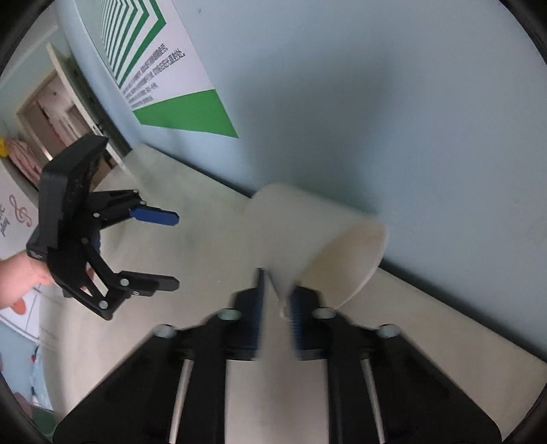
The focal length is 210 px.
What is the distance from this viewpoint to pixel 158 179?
38.9 cm

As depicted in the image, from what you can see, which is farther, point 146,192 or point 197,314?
point 146,192

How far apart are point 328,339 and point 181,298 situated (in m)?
0.193

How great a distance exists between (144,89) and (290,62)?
0.311 meters

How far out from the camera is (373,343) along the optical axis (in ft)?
0.217

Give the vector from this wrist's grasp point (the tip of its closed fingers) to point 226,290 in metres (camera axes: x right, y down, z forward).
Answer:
(-0.051, 0.032, 0.072)

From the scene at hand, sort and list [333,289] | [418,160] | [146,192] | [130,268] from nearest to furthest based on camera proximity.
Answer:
[418,160], [333,289], [130,268], [146,192]

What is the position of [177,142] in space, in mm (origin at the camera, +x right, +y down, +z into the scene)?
(-182, -149, 339)

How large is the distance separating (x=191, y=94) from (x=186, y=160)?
223mm

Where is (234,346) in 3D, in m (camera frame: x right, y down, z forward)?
(-0.016, 0.047, 0.069)

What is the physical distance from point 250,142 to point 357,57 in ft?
0.431

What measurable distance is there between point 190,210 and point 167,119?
16.2 cm

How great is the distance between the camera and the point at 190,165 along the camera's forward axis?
0.382m

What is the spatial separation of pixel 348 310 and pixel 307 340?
3.76 inches

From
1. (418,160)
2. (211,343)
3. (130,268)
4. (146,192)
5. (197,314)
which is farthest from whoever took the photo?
(146,192)

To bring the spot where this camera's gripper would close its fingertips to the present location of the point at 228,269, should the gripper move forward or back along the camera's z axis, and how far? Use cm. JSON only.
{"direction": "forward", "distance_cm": 8.5}

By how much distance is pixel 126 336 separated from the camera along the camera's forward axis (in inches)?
7.71

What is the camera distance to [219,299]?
0.196m

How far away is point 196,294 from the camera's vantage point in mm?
207

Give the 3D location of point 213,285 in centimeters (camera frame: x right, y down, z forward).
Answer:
(-6.6, 6.6, 20.8)

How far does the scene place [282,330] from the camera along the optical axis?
16.1 centimetres

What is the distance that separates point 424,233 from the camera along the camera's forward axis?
0.364ft

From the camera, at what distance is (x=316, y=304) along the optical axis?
0.091 m

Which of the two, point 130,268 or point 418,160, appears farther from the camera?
point 130,268

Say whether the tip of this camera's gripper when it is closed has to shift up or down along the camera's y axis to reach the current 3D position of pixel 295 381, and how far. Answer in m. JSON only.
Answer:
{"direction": "down", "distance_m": 0.088}

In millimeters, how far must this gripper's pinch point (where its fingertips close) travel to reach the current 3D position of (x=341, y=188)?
78

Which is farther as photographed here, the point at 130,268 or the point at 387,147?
the point at 130,268
